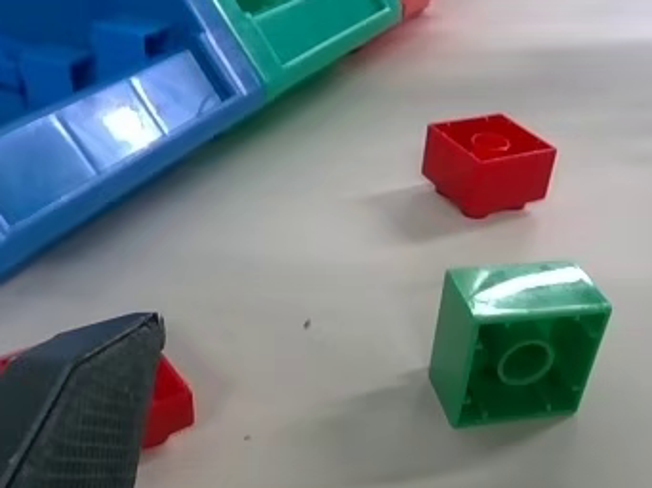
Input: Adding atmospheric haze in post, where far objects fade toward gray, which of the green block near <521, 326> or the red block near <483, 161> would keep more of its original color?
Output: The green block
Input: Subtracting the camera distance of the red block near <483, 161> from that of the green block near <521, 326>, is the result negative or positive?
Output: Negative
